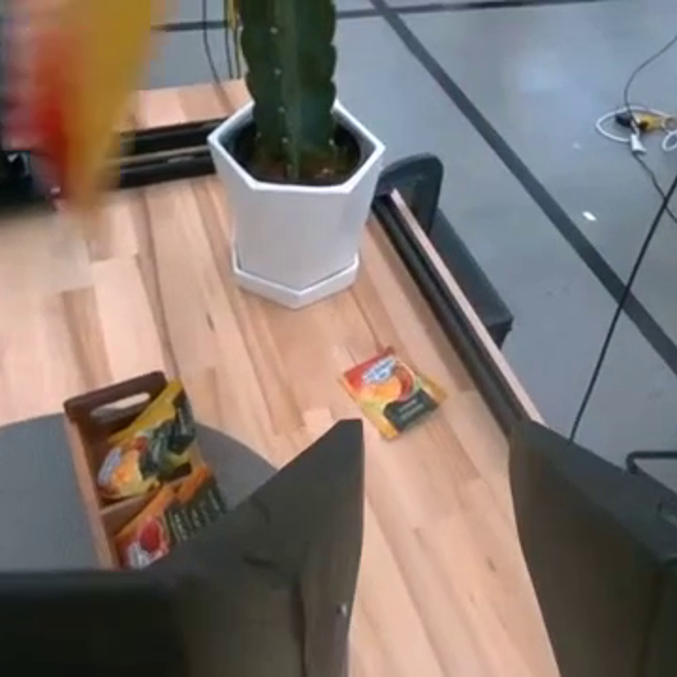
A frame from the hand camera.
Horizontal and vertical move so the jaws point at the tall green cactus? Report lengths in inches.
3.5 inches left, 2.9 inches up.

Please find the distance between the white pot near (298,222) and the gripper's fingertips. Report lengths in inches.
About 16.2 inches.

